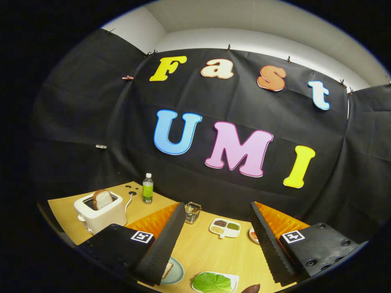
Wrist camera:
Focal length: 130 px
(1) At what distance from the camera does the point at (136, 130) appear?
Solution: 38.5 inches.
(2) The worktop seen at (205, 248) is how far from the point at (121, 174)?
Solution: 37.5 inches.
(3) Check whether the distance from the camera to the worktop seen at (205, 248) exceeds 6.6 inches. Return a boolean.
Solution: True
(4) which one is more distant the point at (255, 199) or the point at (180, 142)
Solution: The point at (180, 142).
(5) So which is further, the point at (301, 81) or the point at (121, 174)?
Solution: The point at (121, 174).
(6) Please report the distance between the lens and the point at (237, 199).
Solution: 27.8 inches.
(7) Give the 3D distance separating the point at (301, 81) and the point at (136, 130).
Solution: 50.0 inches.
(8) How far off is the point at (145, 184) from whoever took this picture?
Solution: 27.0 inches.
